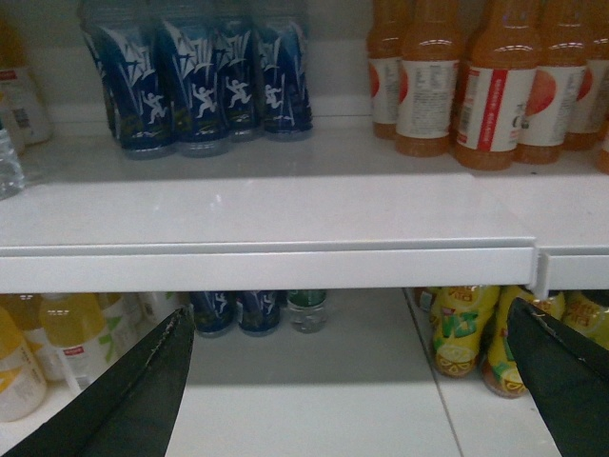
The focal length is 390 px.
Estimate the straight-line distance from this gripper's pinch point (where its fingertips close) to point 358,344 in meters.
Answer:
0.523

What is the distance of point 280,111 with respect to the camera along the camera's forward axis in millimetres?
503

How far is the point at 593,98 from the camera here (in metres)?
0.441

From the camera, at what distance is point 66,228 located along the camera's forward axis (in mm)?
321

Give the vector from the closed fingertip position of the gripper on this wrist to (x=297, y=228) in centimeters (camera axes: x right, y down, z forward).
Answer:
(-2.1, -3.1, 21.2)

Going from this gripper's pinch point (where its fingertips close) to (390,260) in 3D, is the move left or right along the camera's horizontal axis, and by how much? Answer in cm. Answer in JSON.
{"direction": "right", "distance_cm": 5.1}

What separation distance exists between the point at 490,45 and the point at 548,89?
0.083 metres

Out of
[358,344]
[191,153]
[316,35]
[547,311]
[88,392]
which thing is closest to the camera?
[88,392]

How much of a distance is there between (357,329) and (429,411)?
0.562ft

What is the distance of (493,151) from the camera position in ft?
1.350

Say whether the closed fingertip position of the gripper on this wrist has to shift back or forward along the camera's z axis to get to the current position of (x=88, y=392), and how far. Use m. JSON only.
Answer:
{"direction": "back", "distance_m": 0.030}

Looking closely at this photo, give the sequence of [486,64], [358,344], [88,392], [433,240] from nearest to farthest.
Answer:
[88,392], [433,240], [486,64], [358,344]

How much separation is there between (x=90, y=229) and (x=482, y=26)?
0.417 m

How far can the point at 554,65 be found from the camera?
0.383m

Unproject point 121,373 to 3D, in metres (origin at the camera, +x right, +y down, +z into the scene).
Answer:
(-0.037, 0.027, 0.074)

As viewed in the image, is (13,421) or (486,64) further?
(13,421)

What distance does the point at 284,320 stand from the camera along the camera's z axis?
2.124ft

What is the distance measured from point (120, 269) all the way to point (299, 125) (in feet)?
1.017

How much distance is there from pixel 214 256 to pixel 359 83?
0.376 m

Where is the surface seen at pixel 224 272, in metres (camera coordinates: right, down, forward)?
(-0.069, 0.027, 0.299)

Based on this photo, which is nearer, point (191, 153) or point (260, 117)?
point (191, 153)

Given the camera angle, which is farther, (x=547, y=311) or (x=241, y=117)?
(x=241, y=117)

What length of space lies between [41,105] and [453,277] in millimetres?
609

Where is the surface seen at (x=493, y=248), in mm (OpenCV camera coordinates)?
(136, 7, 286)

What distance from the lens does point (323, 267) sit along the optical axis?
0.295 metres

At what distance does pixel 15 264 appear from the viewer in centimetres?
29.2

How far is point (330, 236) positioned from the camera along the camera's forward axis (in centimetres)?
29.7
